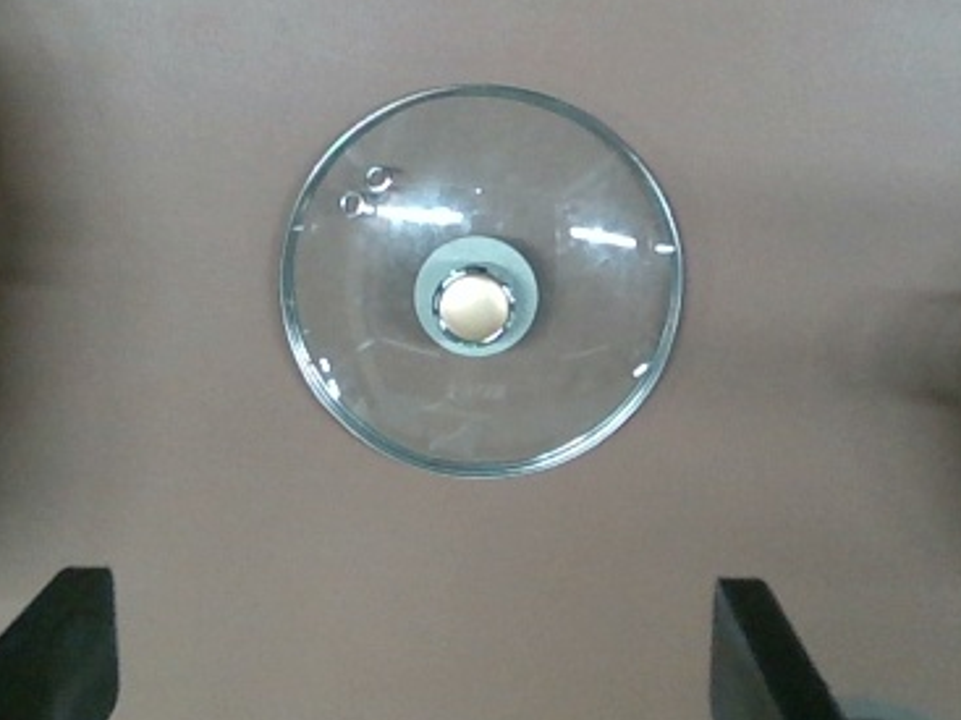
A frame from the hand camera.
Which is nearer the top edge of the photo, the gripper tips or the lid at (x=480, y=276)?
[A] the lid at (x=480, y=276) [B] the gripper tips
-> [A]
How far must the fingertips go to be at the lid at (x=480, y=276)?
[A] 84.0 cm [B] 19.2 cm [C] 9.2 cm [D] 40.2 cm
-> [D]
